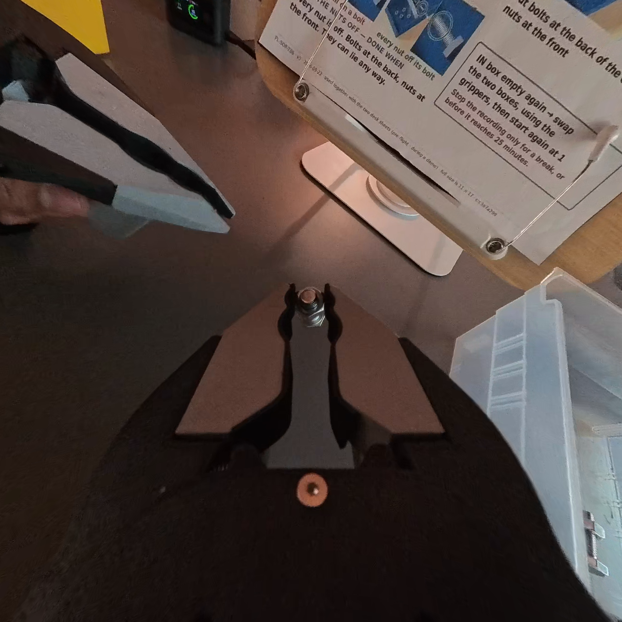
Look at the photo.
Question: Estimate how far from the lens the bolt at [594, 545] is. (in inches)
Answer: 7.6 inches

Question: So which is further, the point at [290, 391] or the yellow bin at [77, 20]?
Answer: the yellow bin at [77, 20]

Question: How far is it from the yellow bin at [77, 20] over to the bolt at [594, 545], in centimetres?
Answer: 63.0 centimetres

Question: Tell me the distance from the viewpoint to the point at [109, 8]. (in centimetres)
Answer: 33.3 centimetres

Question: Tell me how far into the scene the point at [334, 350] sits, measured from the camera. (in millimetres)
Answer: 93 millimetres

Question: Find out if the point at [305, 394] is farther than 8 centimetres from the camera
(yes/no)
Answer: yes

